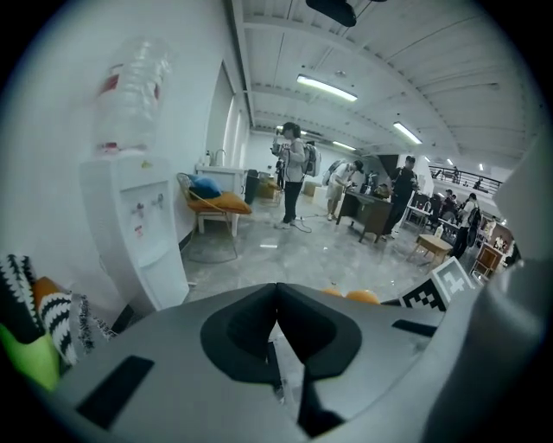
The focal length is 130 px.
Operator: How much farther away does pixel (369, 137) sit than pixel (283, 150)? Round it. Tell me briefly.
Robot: Depth-wise, pixel (369, 137) exceeds pixel (283, 150) by 2.4 m.
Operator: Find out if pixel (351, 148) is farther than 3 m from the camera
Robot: yes
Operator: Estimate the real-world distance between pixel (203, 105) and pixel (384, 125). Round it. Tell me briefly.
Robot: Pixel (203, 105) and pixel (384, 125) sit about 5.0 m from each other.
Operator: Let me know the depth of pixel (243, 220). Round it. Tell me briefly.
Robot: From where the picture was taken, pixel (243, 220) is about 2.3 m away.
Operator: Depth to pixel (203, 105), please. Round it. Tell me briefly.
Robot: The camera sees pixel (203, 105) at a depth of 1.1 m.
